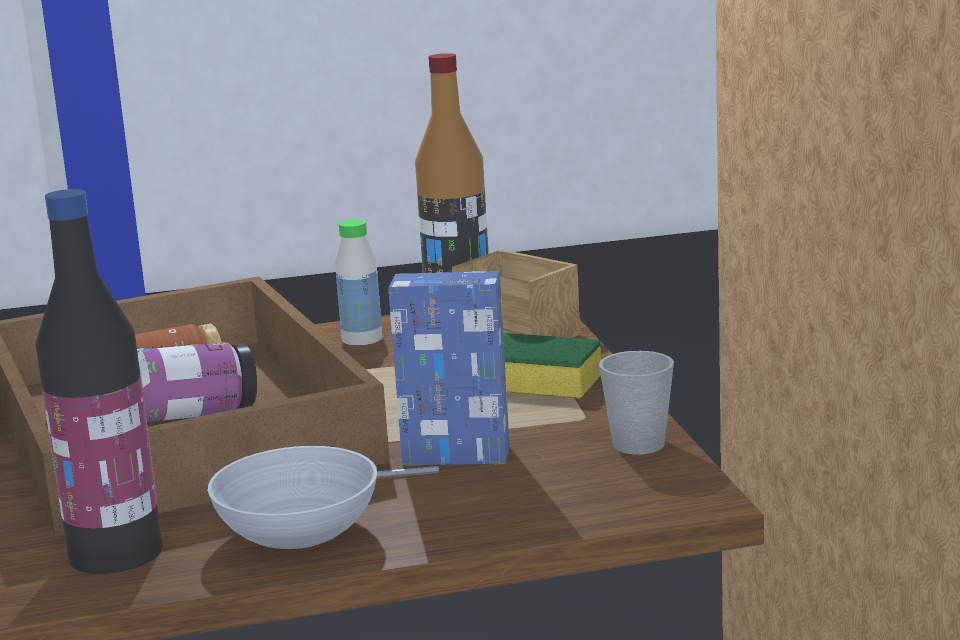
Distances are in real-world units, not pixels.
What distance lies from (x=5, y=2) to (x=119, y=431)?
318.7cm

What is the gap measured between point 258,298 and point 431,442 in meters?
0.395

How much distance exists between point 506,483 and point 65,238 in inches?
17.08

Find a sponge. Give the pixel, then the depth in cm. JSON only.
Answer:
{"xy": [550, 365], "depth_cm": 158.0}

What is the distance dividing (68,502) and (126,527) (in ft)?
0.162

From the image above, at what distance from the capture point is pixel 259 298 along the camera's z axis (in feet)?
5.743

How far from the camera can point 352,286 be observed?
1.754 m

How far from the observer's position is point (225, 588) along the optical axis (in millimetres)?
1243

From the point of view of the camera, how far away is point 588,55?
450.9 centimetres

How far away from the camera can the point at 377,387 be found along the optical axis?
143.4cm

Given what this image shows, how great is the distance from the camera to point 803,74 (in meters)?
1.639

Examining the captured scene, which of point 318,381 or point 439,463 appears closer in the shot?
point 439,463

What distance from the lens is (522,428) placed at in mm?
1518

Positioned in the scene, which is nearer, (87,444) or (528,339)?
(87,444)

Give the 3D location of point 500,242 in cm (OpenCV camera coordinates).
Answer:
(5.9, -22.2, 462.0)

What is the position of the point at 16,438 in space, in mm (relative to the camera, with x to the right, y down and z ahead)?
(-441, 113, 1532)

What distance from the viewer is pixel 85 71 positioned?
3.985 metres

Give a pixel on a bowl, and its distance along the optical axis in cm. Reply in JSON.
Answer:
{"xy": [291, 492], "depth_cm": 137.1}

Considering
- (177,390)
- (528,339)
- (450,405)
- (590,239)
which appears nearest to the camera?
(450,405)
